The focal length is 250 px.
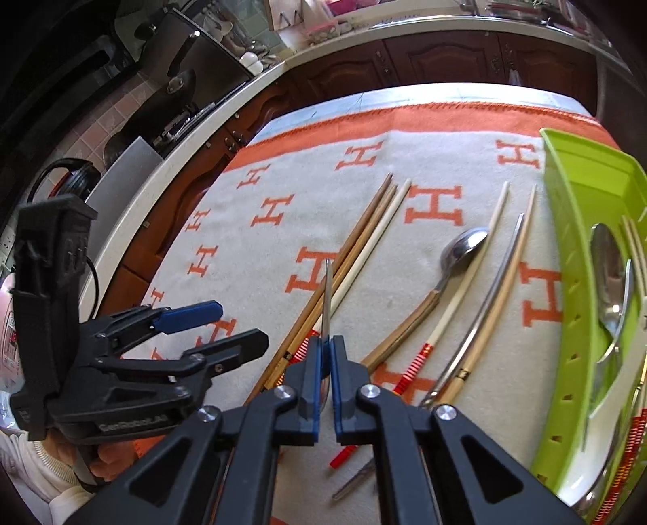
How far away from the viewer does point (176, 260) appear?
328mm

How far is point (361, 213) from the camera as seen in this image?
20.5 centimetres

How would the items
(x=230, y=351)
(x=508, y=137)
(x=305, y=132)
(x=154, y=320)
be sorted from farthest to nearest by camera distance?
(x=305, y=132) → (x=508, y=137) → (x=154, y=320) → (x=230, y=351)

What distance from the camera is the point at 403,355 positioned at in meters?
0.14

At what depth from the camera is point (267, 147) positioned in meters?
0.39

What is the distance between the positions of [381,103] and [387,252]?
0.994ft

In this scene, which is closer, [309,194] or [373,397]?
[373,397]

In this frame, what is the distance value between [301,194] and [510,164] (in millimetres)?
219

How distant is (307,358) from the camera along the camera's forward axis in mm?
104

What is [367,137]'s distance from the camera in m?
0.27

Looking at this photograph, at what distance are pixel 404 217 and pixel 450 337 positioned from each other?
101 millimetres

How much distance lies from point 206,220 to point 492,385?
388 millimetres

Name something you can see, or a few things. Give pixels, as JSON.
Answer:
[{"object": "thin metal utensil", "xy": [328, 299]}]

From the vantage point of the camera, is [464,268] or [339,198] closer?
[464,268]

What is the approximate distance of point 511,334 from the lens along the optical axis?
0.11 m

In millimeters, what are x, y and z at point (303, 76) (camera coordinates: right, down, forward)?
(-75, -717, 657)

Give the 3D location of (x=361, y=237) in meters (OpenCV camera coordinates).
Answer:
(0.029, -0.031, 0.187)

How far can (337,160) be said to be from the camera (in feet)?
0.88
